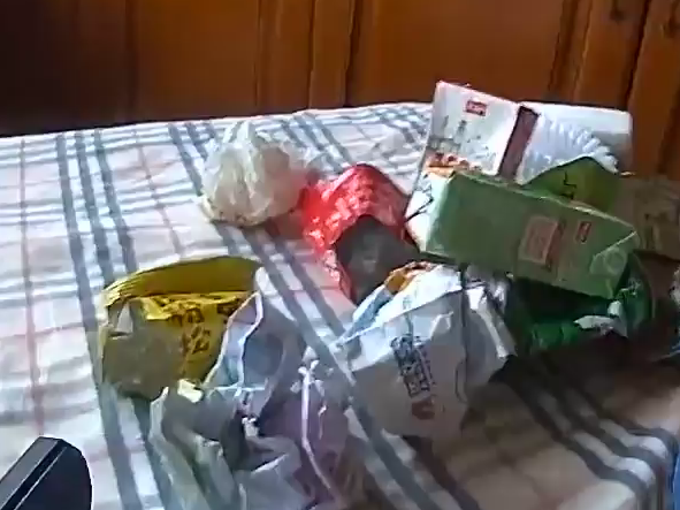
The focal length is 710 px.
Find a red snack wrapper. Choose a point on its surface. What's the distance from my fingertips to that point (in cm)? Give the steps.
Where the fingertips would meet: pixel (376, 422), depth ≈ 13.1 cm
Red snack wrapper: pixel (364, 193), depth ≈ 31.2 cm
Forward = object depth - fingertip depth = 31.2 - 13.1 = 18.1 cm
Right of the fingertips ≈ -0.6 cm
Down from the fingertips ≈ -5.4 cm
Total distance = √(forward² + right² + down²) = √(18.1² + (-0.6)² + (-5.4)²) = 18.9 cm
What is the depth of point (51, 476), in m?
0.091
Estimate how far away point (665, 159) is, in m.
0.854
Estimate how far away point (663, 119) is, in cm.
83.6
